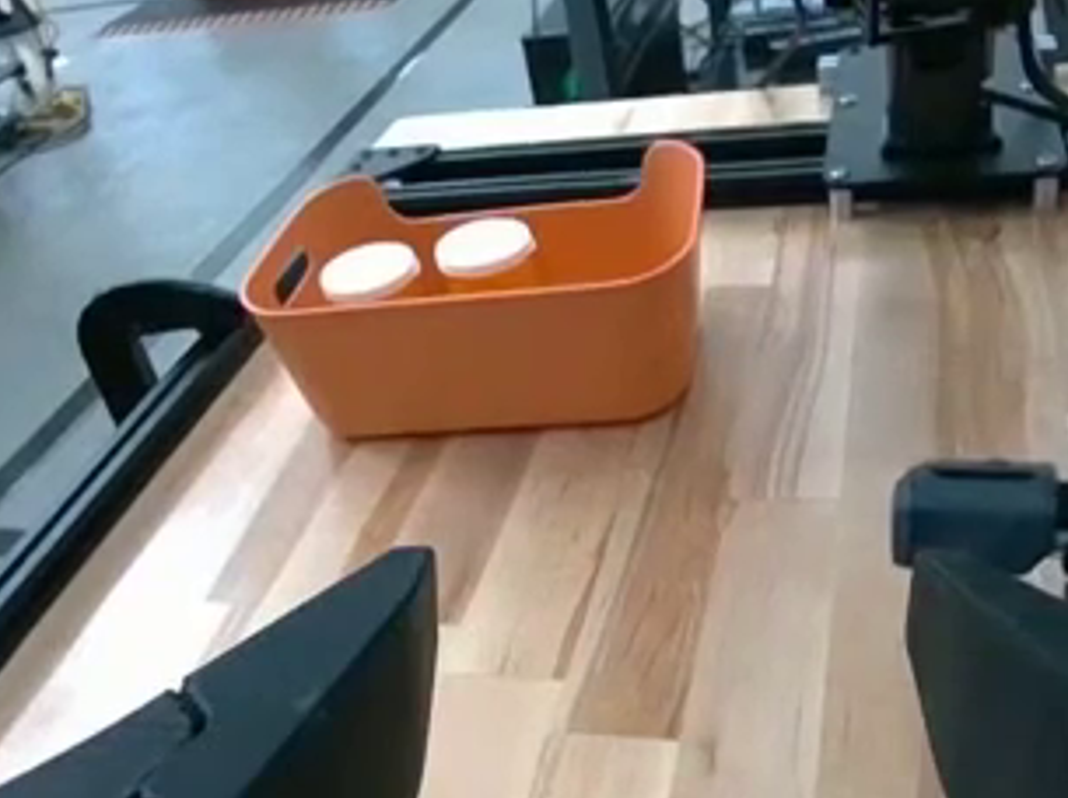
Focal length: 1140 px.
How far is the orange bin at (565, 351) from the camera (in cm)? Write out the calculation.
Actual span ≈ 18.4 cm
Opposite edges: (264, 327), (698, 274)
Apparent span = sqrt((698 - 264)^2 + (327 - 274)^2) = 437 px
Distance from the camera = focal length * actual span / apparent span = 1140 * 18.4 / 437 = 48.0 cm
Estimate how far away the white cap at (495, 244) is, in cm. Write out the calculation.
Actual span ≈ 4.7 cm
Opposite edges: (435, 260), (534, 235)
Apparent span = sqrt((534 - 435)^2 + (260 - 235)^2) = 102 px
Distance from the camera = focal length * actual span / apparent span = 1140 * 4.7 / 102 = 52.5 cm
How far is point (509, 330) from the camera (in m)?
0.47
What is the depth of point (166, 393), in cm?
56.4
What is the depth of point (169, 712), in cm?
7.1
